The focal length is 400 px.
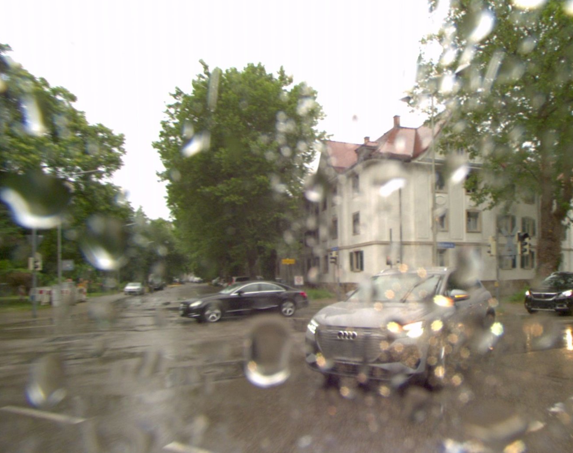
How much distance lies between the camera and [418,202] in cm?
2934

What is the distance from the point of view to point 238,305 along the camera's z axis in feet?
46.9

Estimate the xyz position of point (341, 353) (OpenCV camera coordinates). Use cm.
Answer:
(71, 158, 478)

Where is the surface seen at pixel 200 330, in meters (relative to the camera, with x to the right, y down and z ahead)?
(-2.66, 3.34, 12.90)

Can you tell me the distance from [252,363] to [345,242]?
26.4 meters

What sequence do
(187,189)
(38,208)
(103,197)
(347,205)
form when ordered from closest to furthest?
(38,208)
(103,197)
(347,205)
(187,189)

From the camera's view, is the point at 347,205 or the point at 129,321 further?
the point at 347,205

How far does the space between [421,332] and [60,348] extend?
9.75 metres

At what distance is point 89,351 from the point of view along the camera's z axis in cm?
1004

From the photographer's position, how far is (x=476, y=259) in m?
30.7

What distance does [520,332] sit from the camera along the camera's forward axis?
9.68 m

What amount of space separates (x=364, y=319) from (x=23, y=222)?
1009 inches

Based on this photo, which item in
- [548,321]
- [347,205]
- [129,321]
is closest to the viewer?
[548,321]

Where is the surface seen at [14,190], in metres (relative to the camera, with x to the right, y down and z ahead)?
(-15.91, -1.94, 26.44)

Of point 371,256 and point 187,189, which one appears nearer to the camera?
point 371,256

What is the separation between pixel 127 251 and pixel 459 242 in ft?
185

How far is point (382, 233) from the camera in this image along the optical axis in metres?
28.7

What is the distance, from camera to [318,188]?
3966 cm

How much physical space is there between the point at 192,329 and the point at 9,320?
12026mm

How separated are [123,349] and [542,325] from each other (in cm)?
1309

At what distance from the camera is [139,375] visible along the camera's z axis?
726cm

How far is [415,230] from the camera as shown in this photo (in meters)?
29.1

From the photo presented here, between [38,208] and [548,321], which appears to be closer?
[548,321]
